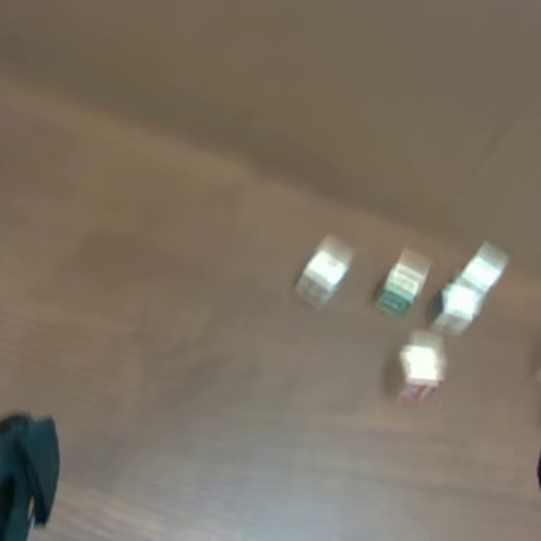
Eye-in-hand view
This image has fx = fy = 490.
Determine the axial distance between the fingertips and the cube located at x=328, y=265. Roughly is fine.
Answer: 33 cm
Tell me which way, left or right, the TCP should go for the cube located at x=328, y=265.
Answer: right
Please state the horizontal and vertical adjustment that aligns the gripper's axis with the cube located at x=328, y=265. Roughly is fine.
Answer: right by 4 cm; down by 12 cm
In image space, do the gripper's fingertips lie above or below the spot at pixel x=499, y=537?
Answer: above
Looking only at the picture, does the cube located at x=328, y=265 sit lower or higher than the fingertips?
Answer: higher
